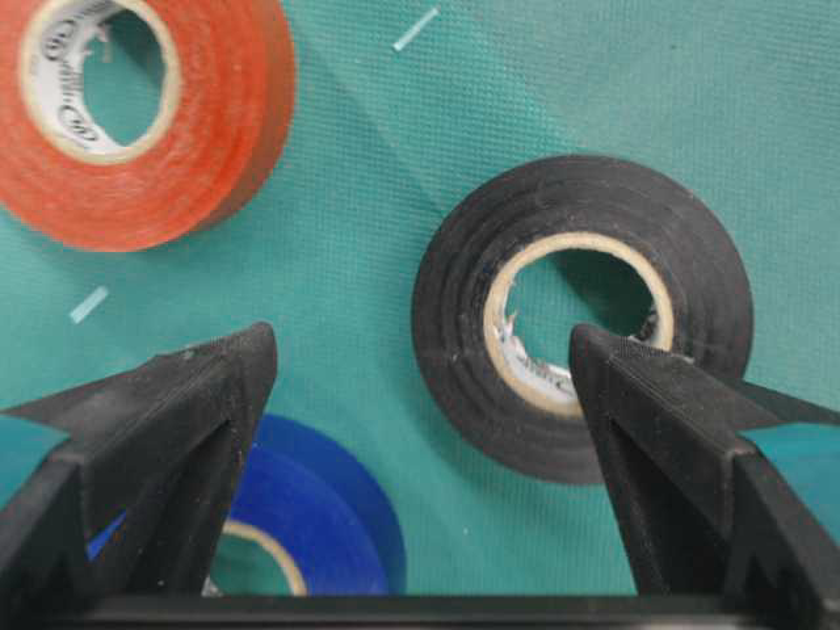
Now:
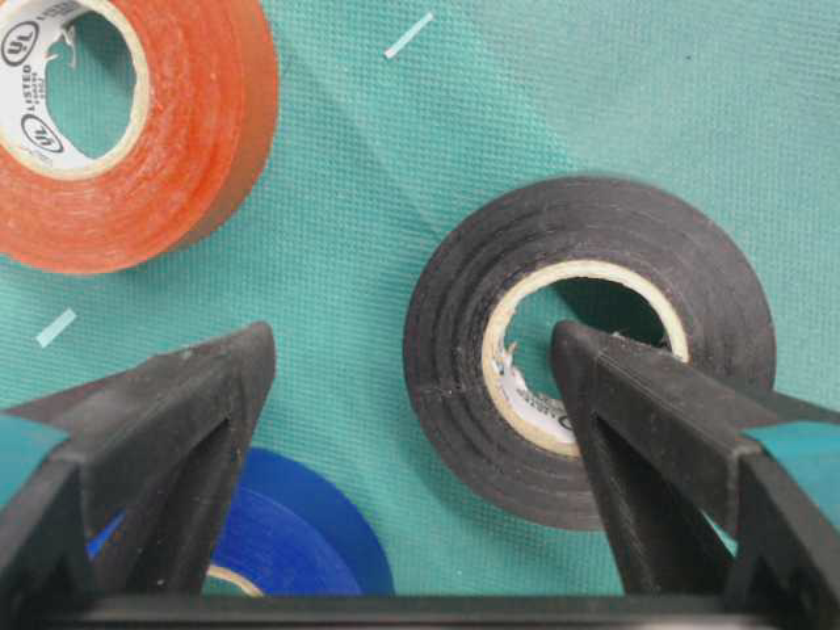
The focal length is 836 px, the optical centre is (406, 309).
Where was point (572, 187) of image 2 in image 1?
[565, 165]
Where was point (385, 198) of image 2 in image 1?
[394, 180]
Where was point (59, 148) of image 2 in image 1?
[93, 137]
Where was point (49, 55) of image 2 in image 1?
[86, 51]
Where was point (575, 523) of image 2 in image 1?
[574, 477]
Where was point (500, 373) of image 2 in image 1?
[501, 339]
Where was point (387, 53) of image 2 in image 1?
[396, 45]
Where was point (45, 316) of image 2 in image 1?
[78, 294]
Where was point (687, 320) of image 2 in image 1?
[671, 287]
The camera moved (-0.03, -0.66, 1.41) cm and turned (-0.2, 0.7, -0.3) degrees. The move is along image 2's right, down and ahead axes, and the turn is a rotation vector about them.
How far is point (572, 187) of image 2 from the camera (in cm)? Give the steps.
Match in image 1: (565, 165)
Lens distortion: small
With the camera's turn undone = (565, 165) rotated by (0.2, -0.7, 0.3) degrees = (555, 163)
Disparity in y = 163 − 187 = -24 px
Pixels from centre = 163 − 309 = -146 px
Depth = (focal length × move down − pixels from centre × move ahead) / disparity = (836 × (-0.66) − (-146) × 1.41) / (-24) = (-551.76 − (-205.86)) / (-24) = -345.9 / (-24) = 14.4 cm
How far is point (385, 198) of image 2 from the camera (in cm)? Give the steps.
Match in image 1: (394, 180)
Lens distortion: small
With the camera's turn undone = (394, 180) rotated by (0.2, -0.7, 0.3) degrees = (384, 177)
Disparity in y = 177 − 198 = -21 px
Pixels from centre = 177 − 309 = -132 px
Depth = (focal length × move down − pixels from centre × move ahead) / disparity = (836 × (-0.66) − (-132) × 1.41) / (-21) = (-551.76 − (-186.12)) / (-21) = -365.64 / (-21) = 17.4 cm
